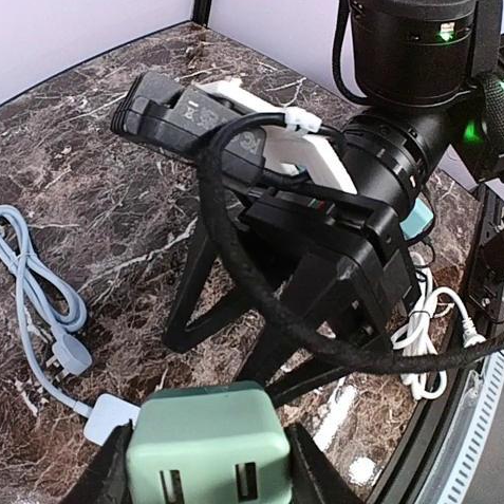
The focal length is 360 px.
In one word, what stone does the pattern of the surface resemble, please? Marble
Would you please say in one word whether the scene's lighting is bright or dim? Bright
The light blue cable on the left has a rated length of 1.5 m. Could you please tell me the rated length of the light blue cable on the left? The light blue cable has a rated length of 1.5 m.
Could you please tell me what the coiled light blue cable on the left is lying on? The coiled light blue cable is lying on a brown marble-patterned surface.
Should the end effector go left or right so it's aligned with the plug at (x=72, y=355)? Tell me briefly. Relative to the gripper, the plug at (x=72, y=355) is on the left.
